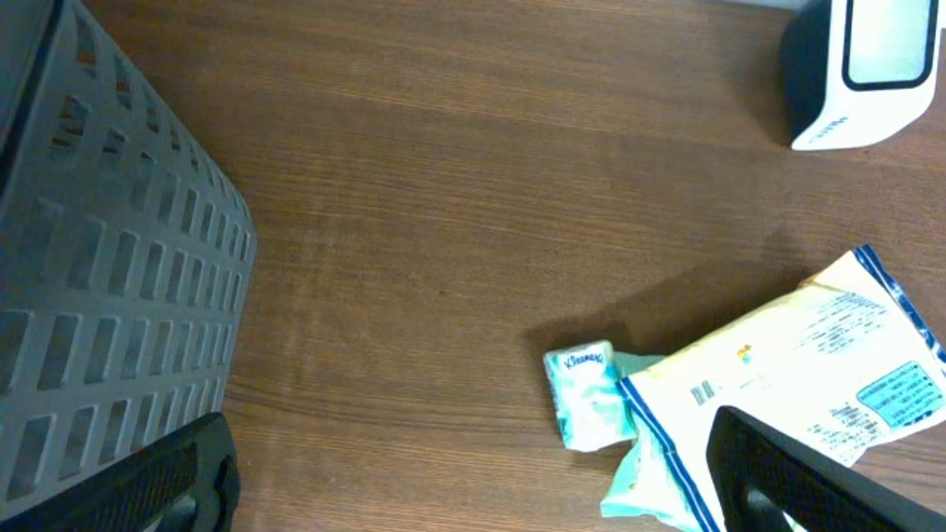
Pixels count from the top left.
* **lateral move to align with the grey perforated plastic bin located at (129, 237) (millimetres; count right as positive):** -151
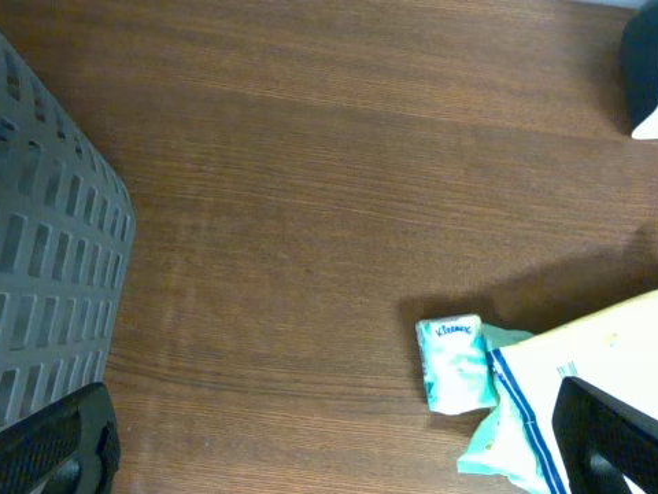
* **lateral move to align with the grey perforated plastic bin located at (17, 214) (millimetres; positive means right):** -150
